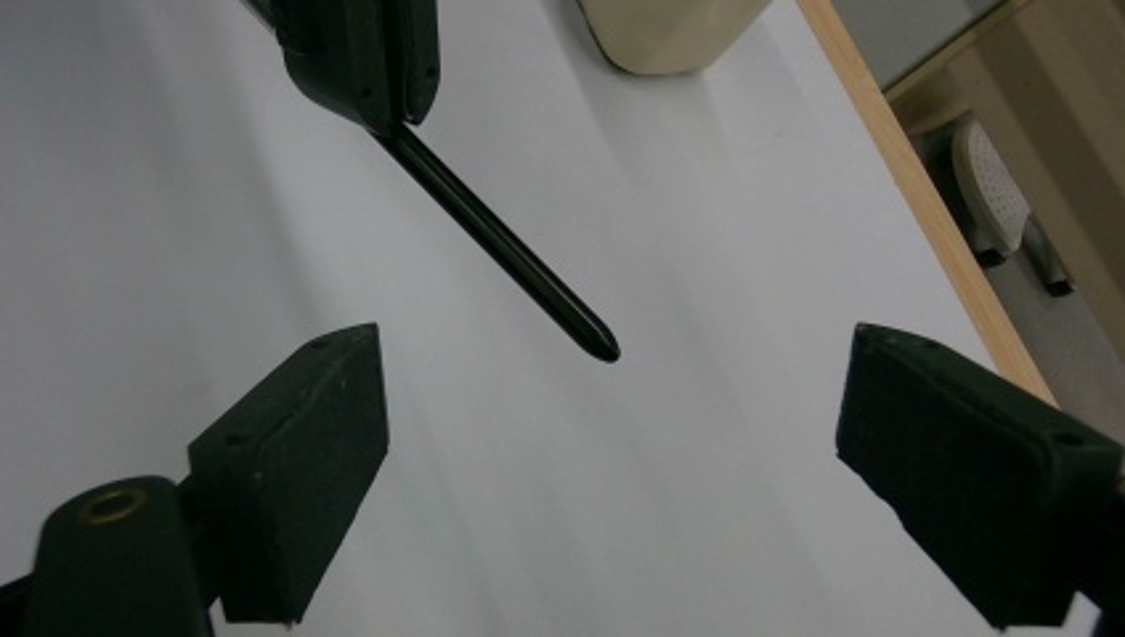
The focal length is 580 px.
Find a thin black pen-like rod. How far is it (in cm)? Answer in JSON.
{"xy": [452, 192], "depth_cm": 12.7}
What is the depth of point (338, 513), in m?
0.080
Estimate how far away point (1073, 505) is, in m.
0.062
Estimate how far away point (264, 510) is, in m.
0.063
